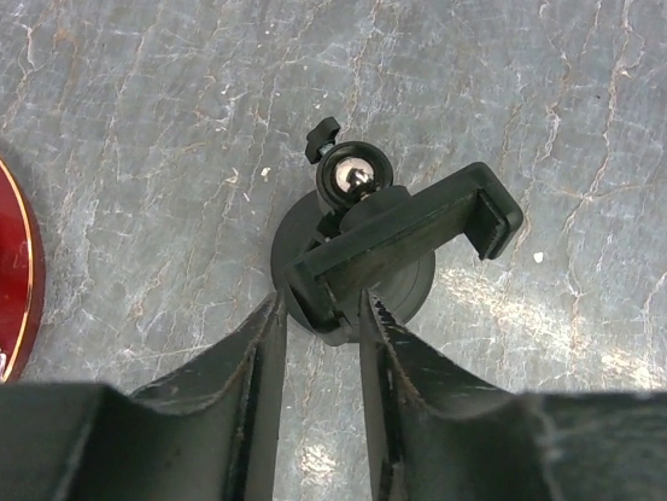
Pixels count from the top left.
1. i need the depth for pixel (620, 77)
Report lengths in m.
0.348
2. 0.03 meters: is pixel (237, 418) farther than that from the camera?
yes
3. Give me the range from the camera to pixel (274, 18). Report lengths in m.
0.373
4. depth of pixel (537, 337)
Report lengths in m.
0.318
